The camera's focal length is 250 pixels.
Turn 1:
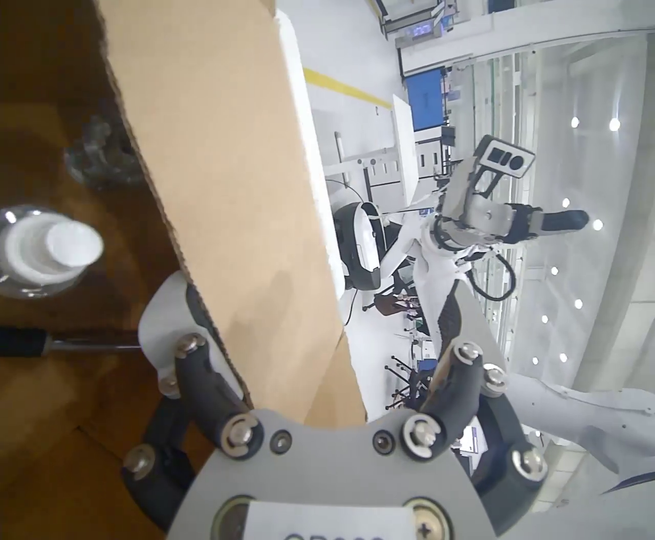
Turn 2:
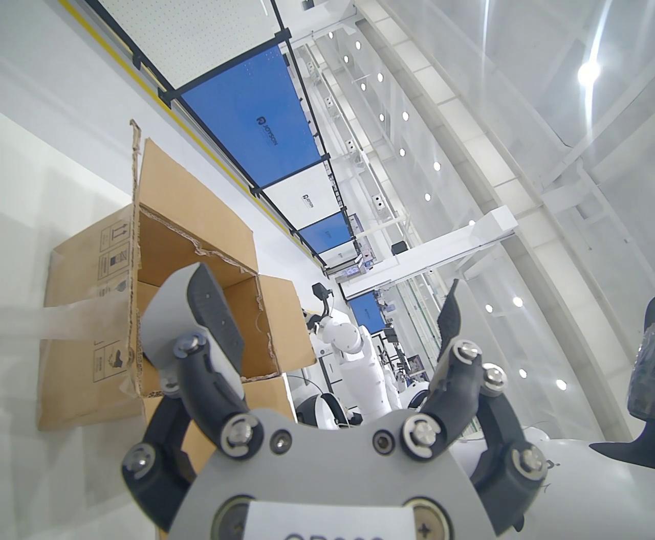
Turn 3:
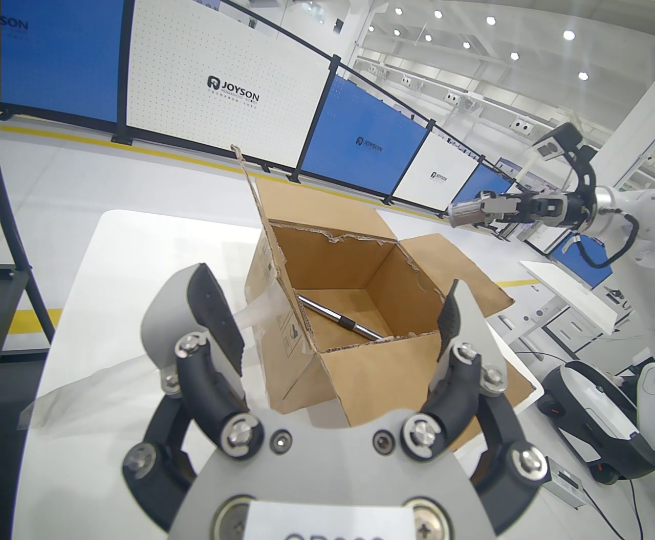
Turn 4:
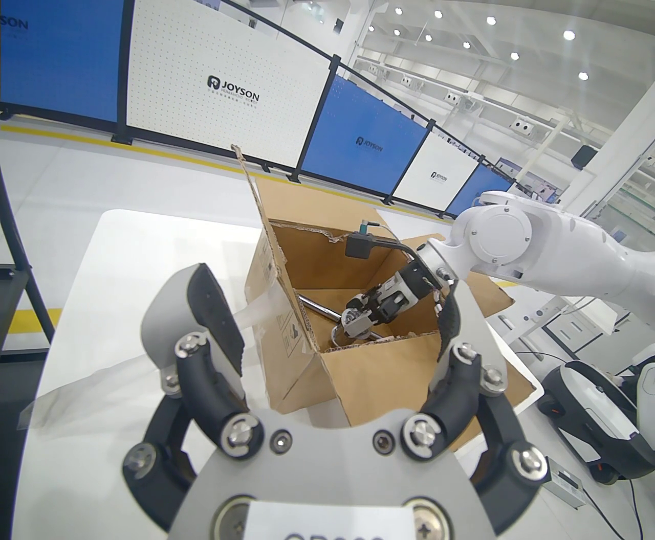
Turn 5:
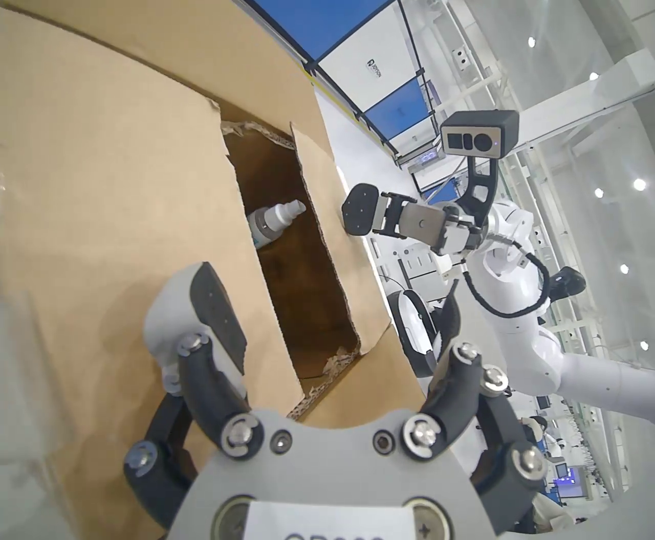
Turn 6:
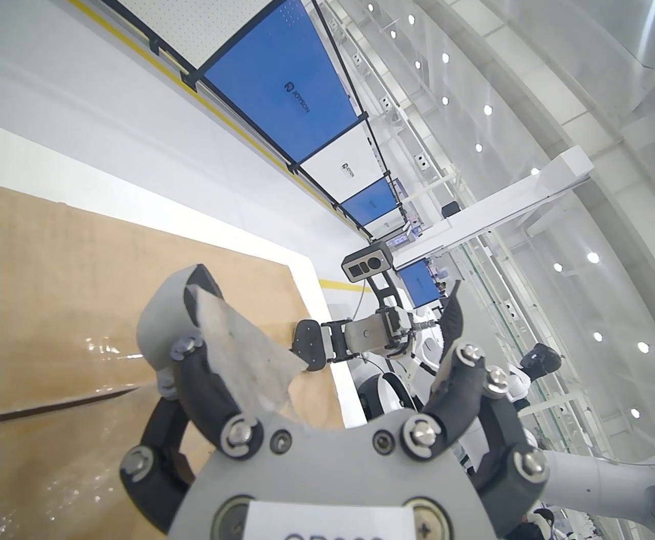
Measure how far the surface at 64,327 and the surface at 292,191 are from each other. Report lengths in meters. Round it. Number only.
2.9
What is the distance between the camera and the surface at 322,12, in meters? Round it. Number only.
1.7
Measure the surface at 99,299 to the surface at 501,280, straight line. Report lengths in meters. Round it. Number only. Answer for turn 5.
0.4
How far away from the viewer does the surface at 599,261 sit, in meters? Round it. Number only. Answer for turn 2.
3.9
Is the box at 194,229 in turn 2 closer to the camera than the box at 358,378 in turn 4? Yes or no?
No
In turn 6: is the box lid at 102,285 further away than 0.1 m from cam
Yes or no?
Yes
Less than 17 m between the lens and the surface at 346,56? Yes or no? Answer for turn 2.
Yes
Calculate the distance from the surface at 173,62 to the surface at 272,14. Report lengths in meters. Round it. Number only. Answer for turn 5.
2.7
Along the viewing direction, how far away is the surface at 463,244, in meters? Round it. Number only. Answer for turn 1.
0.3
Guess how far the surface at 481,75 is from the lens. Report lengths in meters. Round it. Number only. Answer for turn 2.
4.7
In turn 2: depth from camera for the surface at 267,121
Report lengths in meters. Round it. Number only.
2.4
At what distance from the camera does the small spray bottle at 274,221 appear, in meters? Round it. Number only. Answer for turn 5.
0.3
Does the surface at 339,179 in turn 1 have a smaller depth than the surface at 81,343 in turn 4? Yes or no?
No
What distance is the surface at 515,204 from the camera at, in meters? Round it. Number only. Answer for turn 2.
4.6
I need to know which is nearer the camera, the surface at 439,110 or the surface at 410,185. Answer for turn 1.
surface at 410,185
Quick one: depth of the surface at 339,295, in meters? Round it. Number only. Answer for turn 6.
2.7
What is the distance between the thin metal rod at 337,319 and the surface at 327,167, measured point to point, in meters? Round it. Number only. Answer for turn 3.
2.5
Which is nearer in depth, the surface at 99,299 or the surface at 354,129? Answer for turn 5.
surface at 99,299
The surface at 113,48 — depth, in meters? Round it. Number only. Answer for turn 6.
1.3
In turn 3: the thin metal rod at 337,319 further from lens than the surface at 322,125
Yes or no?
No
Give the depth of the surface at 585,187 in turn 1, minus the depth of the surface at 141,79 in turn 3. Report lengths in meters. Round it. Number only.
2.6
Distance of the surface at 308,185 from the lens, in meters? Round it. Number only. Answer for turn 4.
2.7
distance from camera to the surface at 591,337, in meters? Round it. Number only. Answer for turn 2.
4.0
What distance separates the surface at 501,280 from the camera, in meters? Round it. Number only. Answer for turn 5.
0.4
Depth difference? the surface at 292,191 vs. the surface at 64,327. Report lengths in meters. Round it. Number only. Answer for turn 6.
2.7
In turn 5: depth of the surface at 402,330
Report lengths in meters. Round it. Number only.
1.8
